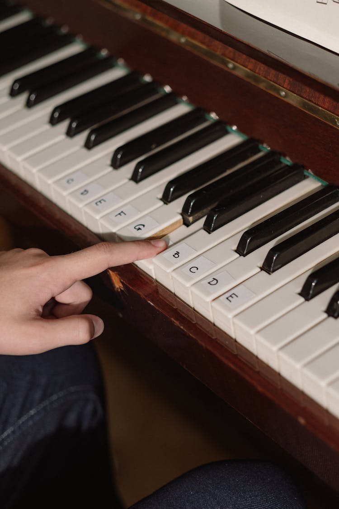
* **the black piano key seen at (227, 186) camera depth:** 72 cm
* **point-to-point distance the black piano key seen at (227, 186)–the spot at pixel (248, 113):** 6 cm
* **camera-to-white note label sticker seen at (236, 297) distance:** 63 cm
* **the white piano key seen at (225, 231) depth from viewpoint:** 69 cm
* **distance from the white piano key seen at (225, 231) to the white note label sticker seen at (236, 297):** 7 cm
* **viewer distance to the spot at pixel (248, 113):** 74 cm
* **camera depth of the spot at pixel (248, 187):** 71 cm
